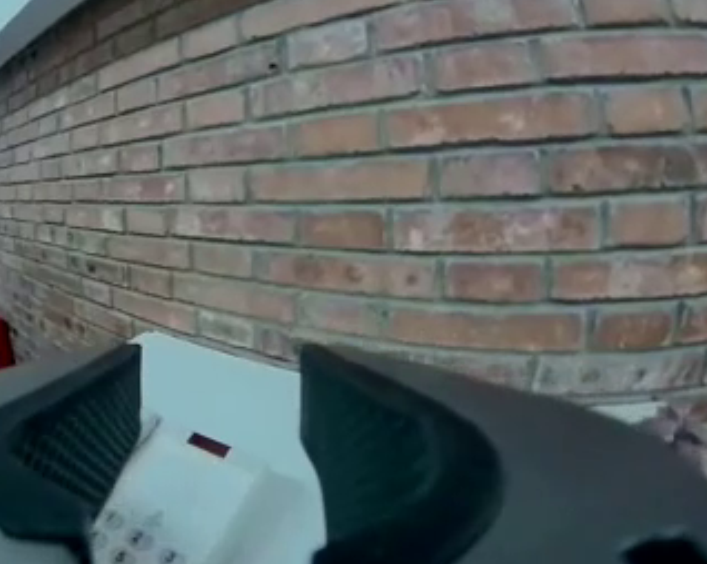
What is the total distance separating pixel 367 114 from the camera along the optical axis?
0.370 m

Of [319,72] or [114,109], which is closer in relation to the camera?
[319,72]

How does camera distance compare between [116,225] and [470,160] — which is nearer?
[470,160]

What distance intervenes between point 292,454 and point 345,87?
425 mm

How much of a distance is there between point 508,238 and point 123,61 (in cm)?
66.0

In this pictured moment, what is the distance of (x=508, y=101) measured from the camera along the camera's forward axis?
0.337 metres

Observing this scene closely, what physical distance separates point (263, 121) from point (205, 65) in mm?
135

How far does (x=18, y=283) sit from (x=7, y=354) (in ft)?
1.227

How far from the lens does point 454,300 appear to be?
1.368ft

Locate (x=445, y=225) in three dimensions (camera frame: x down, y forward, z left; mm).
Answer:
(-59, 393, -104)

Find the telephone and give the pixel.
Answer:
(165, 538)

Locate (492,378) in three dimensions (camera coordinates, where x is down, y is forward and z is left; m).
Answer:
(0.118, 0.436, -0.168)

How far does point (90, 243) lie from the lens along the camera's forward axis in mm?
560

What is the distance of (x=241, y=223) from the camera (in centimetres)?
45.2

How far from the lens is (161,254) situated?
1.670 feet

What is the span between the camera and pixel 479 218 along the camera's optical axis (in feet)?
1.257

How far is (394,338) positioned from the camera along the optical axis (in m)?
0.448

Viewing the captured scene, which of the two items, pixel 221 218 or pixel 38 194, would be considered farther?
pixel 38 194
